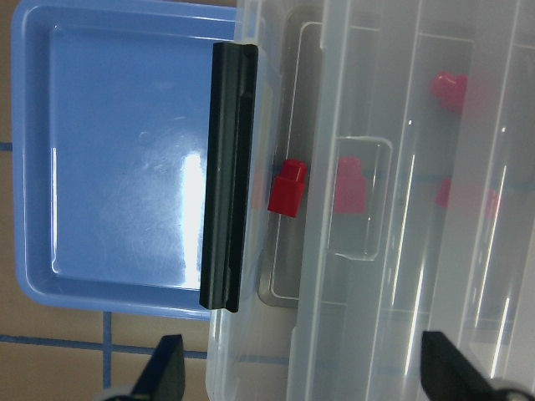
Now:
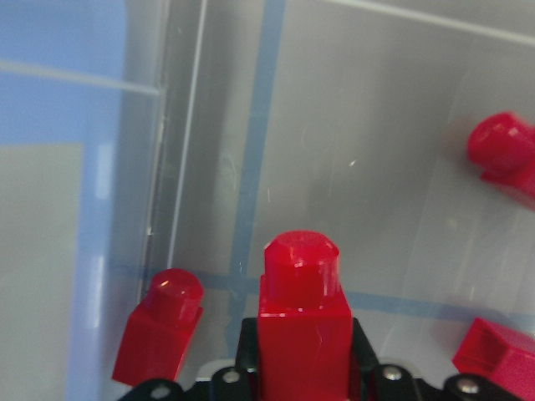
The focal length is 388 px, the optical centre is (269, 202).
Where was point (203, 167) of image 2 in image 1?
[301, 110]
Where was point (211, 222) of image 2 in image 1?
[305, 138]
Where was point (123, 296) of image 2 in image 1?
[267, 173]
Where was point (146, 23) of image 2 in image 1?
[278, 44]
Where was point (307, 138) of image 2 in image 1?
[350, 92]
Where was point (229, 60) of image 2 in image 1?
[312, 58]
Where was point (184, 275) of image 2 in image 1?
[296, 160]
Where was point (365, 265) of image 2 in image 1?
[383, 155]
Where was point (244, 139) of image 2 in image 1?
[320, 95]
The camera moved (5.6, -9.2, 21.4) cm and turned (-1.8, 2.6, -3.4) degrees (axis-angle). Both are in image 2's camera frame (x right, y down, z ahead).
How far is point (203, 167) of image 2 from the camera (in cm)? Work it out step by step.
Match in image 1: (301, 110)
Lens distortion: small
Corrected for the turn = (301, 110) rotated by (1.8, -2.6, 3.4) degrees = (289, 99)
Parallax in x = 289 - 203 = 86 px
Pixels from centre = 289 - 269 = 20 px
Depth = (focal length · move right - pixels from centre · move ahead) / parallax = (388 · 5.6 - 20 · 21.4) / 86 = (2172.8 - 428) / 86 = 1744.8 / 86 = 20.3 cm
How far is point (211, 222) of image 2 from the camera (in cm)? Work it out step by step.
Match in image 1: (305, 138)
Lens distortion: small
Corrected for the turn = (305, 138) rotated by (1.8, -2.6, 3.4) degrees = (292, 127)
Parallax in y = 127 - 222 = -95 px
Pixels from centre = 127 - 202 = -75 px
Depth = (focal length · move down - pixels from centre · move ahead) / parallax = (388 · (-9.2) - (-75) · 21.4) / (-95) = (-3569.6 - (-1605)) / (-95) = -1964.6 / (-95) = 20.7 cm
